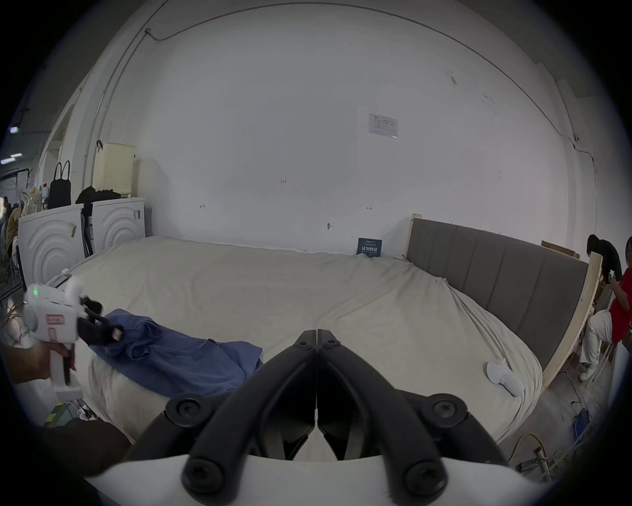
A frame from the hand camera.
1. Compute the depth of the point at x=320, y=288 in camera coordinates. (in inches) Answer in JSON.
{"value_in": 26.9}
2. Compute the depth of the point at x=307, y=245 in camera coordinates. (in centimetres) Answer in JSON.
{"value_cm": 133.5}
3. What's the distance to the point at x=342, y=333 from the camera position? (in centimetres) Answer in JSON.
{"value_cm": 45.2}
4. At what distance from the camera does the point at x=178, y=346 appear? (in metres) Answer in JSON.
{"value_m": 0.304}
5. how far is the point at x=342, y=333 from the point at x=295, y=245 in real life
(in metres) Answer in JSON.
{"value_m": 0.945}
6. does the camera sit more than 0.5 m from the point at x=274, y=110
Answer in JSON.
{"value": true}
